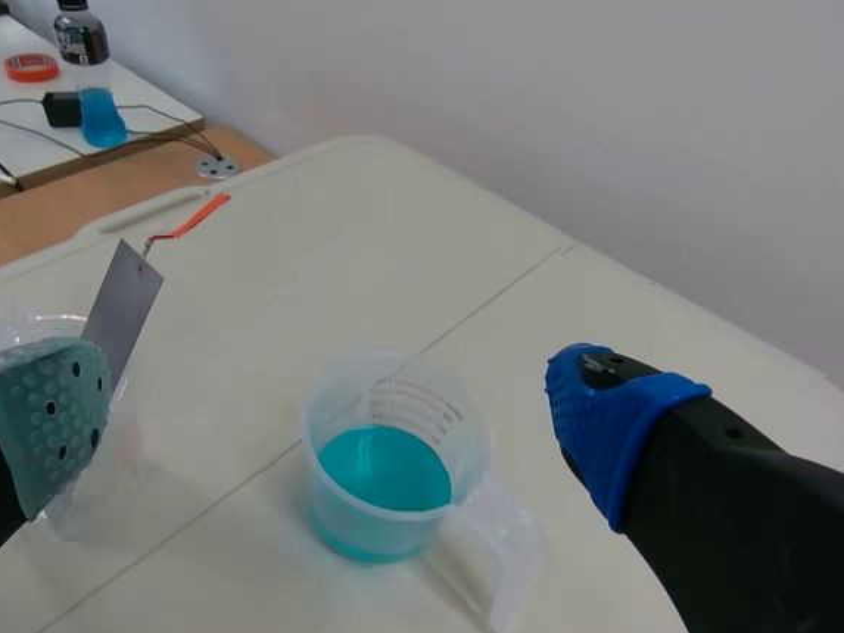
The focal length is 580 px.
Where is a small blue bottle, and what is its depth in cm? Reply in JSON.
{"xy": [96, 109], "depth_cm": 92.1}
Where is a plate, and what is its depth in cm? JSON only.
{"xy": [121, 311], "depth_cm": 27.7}
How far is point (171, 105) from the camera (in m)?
1.064
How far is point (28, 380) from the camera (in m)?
0.092
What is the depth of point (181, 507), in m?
0.324
